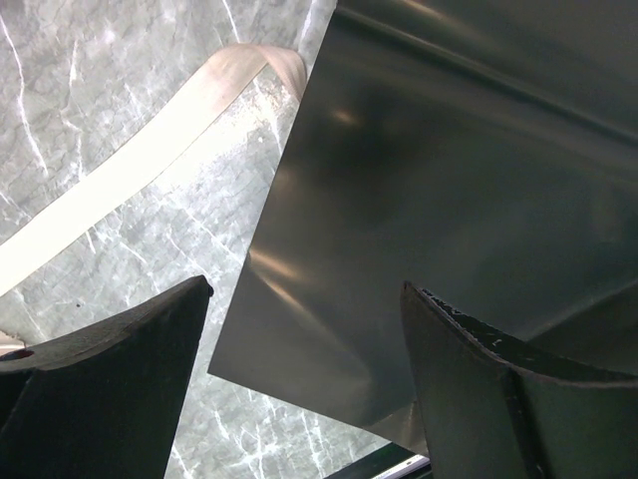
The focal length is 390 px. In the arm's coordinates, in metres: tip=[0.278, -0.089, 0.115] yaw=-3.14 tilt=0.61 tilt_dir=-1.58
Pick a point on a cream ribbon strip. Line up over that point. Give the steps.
Cream ribbon strip: pixel (231, 69)
Spot straight below the gripper: (308, 225)
Error right in the picture ≈ -0.045 m
Error up in the picture ≈ 0.093 m
Picture right, in the arm's axes = (cos(yaw), sin(yaw)) = (cos(-3.14), sin(-3.14)) = (-1.000, -0.002)
Picture up, in the arm's axes = (-sin(yaw), cos(yaw)) = (0.002, -1.000)
Move = error right × picture right + error up × picture up = -0.045 × (-1.000, -0.002) + 0.093 × (0.002, -1.000) = (0.045, -0.093) m
Goal = tip + move = (0.278, -0.089) + (0.045, -0.093) = (0.323, -0.182) m
Distance to move = √(0.045² + (-0.093)²) = 0.103 m
Lined up to begin with (within 0.02 m)? 0.103 ≥ 0.02, so no
